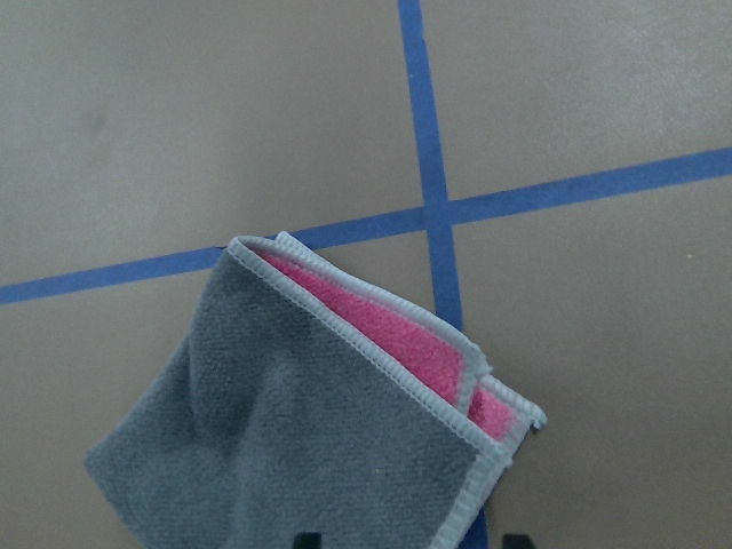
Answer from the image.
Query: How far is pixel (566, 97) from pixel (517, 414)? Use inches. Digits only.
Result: 4.8
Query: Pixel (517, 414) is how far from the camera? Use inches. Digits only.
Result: 7.1
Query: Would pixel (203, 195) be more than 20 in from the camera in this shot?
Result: No
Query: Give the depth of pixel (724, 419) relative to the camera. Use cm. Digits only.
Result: 16.3
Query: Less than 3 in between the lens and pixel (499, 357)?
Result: No
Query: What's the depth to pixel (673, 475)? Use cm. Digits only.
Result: 16.4
